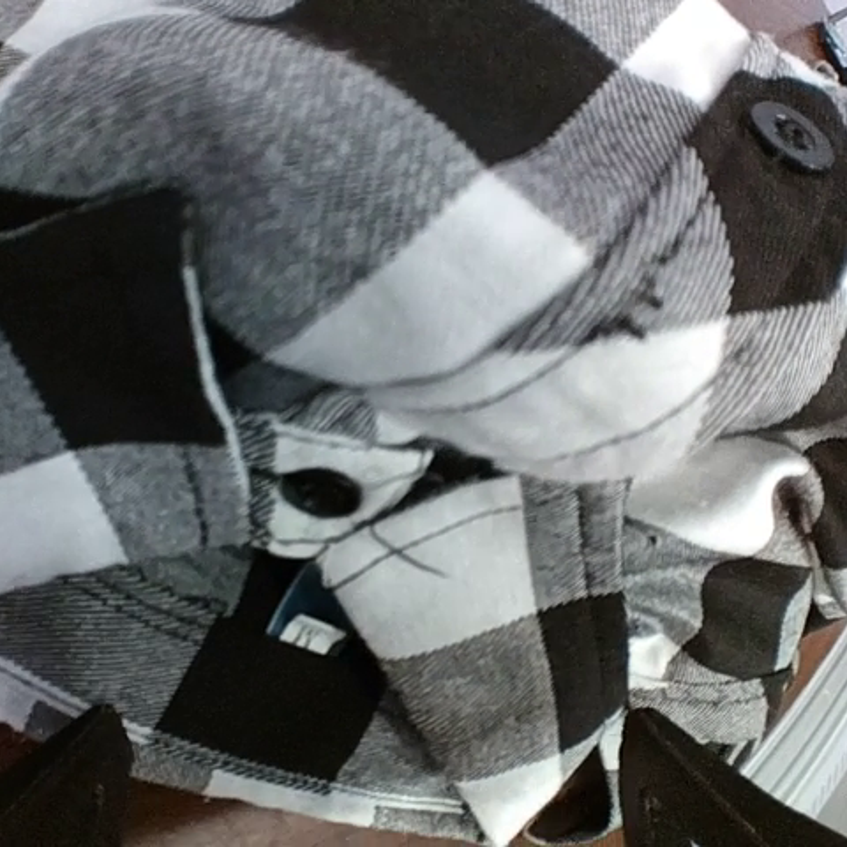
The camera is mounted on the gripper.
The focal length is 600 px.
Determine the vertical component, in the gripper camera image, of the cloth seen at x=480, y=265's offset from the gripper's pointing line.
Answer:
8.0 centimetres up
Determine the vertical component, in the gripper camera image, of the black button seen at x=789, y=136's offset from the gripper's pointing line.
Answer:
9.8 centimetres up
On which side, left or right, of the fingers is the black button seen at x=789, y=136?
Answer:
right
